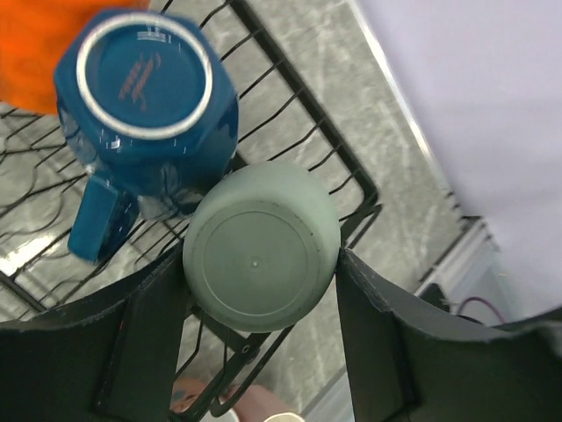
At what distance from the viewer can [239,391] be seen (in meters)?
0.188

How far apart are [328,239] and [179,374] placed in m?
0.379

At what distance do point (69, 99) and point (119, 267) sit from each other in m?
0.306

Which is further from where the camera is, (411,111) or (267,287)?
(411,111)

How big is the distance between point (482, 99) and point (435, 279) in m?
0.323

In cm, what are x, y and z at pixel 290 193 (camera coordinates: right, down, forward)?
(0.4, -0.7, 11.7)

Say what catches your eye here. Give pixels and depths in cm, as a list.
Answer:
- orange cup (52,40): 13.3 cm
- upturned blue cup (144,79): 12.5 cm

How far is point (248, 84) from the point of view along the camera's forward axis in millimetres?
487

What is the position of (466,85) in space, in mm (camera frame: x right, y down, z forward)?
(317, -216, 577)

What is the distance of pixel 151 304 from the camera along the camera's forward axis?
9.4 cm

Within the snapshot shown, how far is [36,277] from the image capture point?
0.348 meters

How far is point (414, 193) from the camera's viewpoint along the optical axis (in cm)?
62.7

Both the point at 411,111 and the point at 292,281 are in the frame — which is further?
the point at 411,111

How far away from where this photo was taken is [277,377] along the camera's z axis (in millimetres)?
481

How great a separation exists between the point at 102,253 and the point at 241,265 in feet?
0.290

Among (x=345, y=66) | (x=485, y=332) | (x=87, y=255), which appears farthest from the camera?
(x=345, y=66)

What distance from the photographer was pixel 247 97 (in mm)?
485

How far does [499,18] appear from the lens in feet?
1.615
